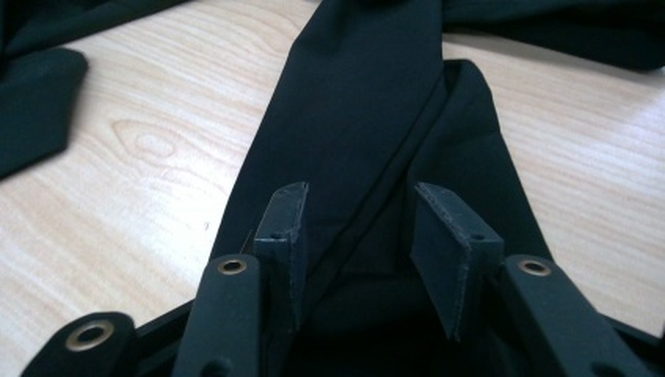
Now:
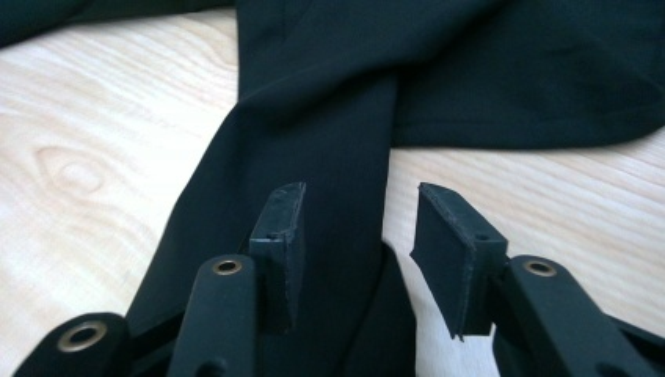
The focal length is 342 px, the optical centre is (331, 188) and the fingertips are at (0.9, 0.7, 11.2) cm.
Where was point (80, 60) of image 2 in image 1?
[142, 49]
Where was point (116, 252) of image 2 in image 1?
[194, 206]
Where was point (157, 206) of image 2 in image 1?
[227, 168]
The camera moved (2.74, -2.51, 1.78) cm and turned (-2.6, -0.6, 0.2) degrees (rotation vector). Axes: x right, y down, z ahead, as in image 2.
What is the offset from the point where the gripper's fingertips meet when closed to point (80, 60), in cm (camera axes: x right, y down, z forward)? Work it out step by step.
Same point in image 1: (142, 49)
Lens distortion: small
With the camera's turn undone = (142, 49) rotated by (2.6, 0.6, -0.2) degrees = (142, 32)
Disparity in x = 142 - 80 = 62 px
Pixels from centre = 142 - 331 = -189 px
Depth = (focal length * move right - pixels from centre * move ahead) / disparity = (342 * 2.74 - (-189) * 1.78) / 62 = (937.08 - (-336.42)) / 62 = 1273.5 / 62 = 20.5 cm
Right of the camera: about -15.2 cm
Down from the camera: about -7.7 cm
Offset = (right, down, depth) - fingertips = (-15.2, -7.7, 20.5) - (0.9, 0.7, 11.2) = (-16.1, -8.4, 9.3) cm
Between the fingers? no
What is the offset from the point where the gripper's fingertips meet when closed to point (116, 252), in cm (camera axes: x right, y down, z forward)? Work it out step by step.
Same point in image 1: (194, 206)
Lens distortion: small
With the camera's turn undone = (194, 206) rotated by (2.6, 0.6, -0.2) degrees = (198, 191)
Disparity in x = 198 - 116 = 82 px
Pixels from centre = 198 - 331 = -133 px
Depth = (focal length * move right - pixels from centre * move ahead) / disparity = (342 * 2.74 - (-133) * 1.78) / 82 = (937.08 - (-236.74)) / 82 = 1173.82 / 82 = 14.3 cm
Right of the camera = (x - centre x) * depth / focal length = (116 - 331) * 14.3 / 342 = -9.0 cm
Down from the camera = (y - centre y) * depth / focal length = (252 - 188) * 14.3 / 342 = 2.7 cm
Offset = (right, down, depth) - fingertips = (-9.0, 2.7, 14.3) - (0.9, 0.7, 11.2) = (-9.9, 2.0, 3.1) cm
Between the fingers? no
